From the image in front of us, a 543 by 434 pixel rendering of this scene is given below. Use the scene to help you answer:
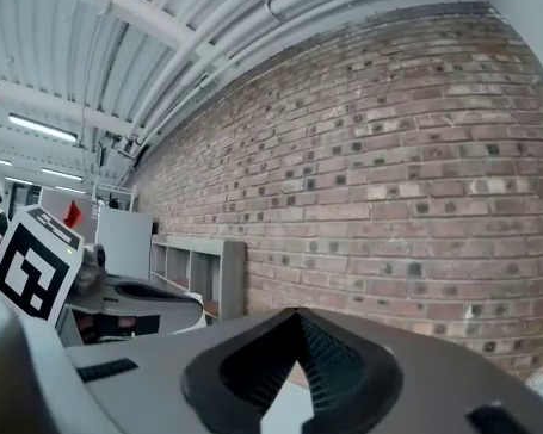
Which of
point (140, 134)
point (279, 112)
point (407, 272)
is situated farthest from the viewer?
point (140, 134)

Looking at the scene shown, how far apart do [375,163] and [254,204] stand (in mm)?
528

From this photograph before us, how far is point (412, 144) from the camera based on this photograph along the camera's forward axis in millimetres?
442

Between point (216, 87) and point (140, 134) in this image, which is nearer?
point (216, 87)

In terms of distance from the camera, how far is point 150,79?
1.477 m

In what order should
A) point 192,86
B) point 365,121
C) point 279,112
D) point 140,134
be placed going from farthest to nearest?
point 140,134, point 192,86, point 279,112, point 365,121

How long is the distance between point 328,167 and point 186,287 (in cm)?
88.7

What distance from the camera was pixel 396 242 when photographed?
1.453 ft

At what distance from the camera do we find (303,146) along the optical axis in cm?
70.5

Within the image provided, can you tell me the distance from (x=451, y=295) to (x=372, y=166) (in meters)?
0.456

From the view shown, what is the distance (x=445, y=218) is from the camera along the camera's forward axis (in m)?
0.362

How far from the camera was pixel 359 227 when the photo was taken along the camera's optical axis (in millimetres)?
520

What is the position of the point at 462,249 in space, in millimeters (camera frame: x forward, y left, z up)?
(321, -506, -87)

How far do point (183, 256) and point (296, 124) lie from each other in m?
1.008

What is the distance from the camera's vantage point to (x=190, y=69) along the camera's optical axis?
1083mm

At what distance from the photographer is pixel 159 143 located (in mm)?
2198

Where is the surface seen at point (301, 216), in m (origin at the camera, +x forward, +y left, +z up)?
(0.661, -0.110, 0.002)

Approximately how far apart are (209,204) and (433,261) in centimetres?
109.4

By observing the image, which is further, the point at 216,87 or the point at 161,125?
the point at 161,125

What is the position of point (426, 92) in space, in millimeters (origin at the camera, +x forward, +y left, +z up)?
(413, -516, 442)

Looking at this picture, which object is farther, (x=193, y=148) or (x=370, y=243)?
(x=193, y=148)

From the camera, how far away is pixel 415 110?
43.7cm

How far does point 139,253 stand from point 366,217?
177.3 centimetres
